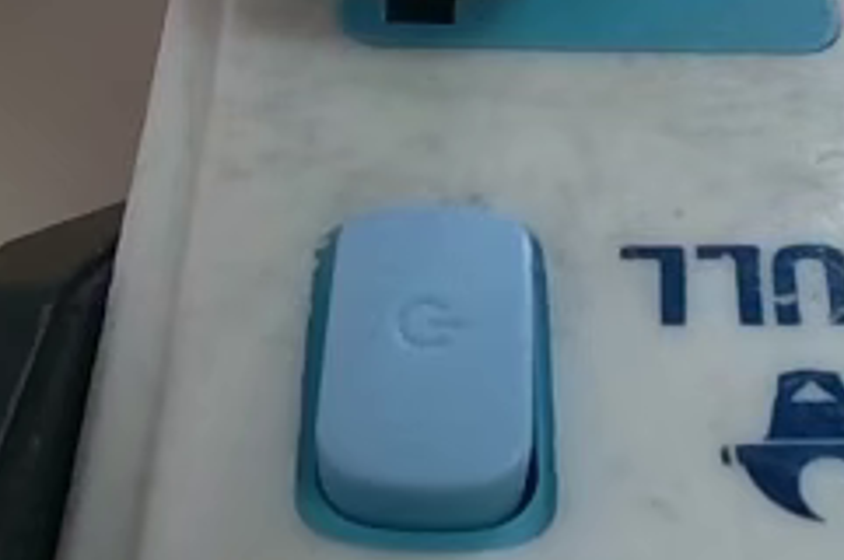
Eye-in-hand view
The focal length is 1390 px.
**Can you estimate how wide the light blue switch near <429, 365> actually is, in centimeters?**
Approximately 1.3 cm.

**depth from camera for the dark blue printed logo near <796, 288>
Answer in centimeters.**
It's about 8.0 cm away.

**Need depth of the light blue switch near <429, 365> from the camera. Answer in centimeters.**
The light blue switch near <429, 365> sits about 7.3 cm away.

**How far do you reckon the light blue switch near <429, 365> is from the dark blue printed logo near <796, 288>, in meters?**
My estimate is 0.023 m.

